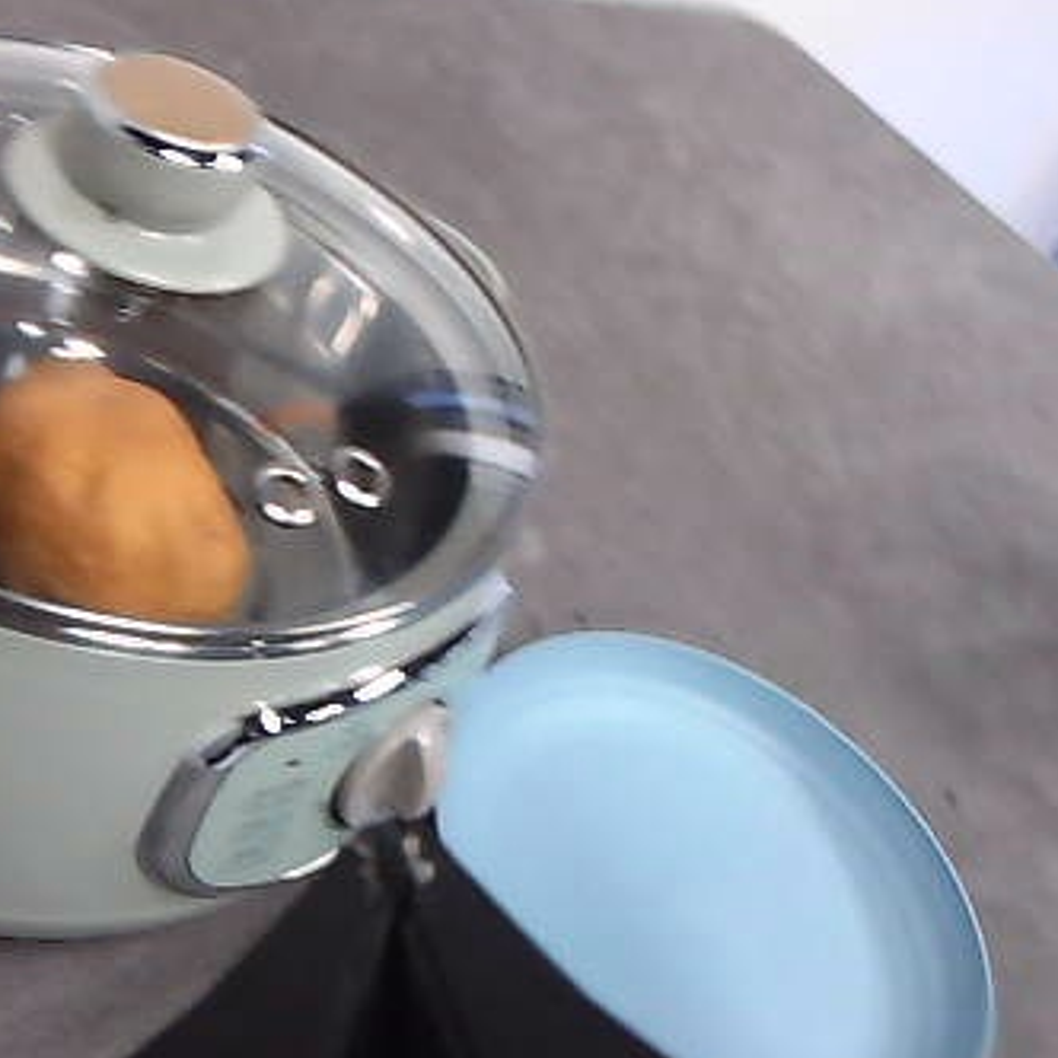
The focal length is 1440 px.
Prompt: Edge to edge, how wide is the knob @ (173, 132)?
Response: 5.8 cm

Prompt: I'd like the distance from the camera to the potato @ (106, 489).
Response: 37.1 cm

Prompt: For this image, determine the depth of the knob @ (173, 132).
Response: 33.2 cm

